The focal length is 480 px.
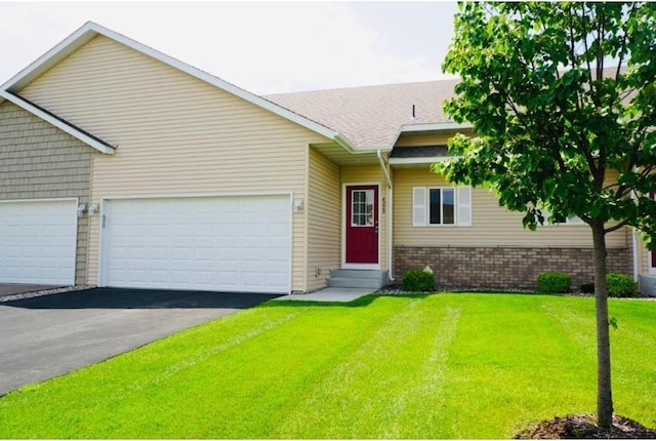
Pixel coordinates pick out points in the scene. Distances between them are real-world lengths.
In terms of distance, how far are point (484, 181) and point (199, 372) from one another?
323 centimetres

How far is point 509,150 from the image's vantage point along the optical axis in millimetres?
3641

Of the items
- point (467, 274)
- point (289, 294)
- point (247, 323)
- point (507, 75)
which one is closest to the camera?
point (507, 75)

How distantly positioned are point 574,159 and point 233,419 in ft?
10.8

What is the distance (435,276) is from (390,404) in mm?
9465

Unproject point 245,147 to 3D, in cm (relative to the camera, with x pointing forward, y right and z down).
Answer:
(1132, -193, -172)

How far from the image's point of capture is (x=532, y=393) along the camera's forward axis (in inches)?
164

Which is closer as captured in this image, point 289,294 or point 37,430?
point 37,430

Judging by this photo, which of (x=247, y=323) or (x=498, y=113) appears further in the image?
(x=247, y=323)

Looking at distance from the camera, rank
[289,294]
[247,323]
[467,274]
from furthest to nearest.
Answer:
1. [467,274]
2. [289,294]
3. [247,323]

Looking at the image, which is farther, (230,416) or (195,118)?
(195,118)

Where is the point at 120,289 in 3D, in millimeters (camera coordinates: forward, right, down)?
(11672, -5014, 1671)

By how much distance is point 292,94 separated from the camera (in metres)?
18.3

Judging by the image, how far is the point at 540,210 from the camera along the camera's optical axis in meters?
3.82

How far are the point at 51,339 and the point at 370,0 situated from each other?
6.65 metres

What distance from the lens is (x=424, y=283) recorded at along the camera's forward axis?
11602 mm

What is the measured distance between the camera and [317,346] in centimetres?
580

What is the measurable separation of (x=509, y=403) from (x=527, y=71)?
2.60 meters

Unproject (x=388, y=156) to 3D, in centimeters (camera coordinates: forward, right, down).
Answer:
(1287, 162, -171)

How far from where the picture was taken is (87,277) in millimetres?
12281

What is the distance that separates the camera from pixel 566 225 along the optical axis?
1257 centimetres

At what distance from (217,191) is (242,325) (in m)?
5.09

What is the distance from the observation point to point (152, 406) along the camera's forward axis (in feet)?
12.8
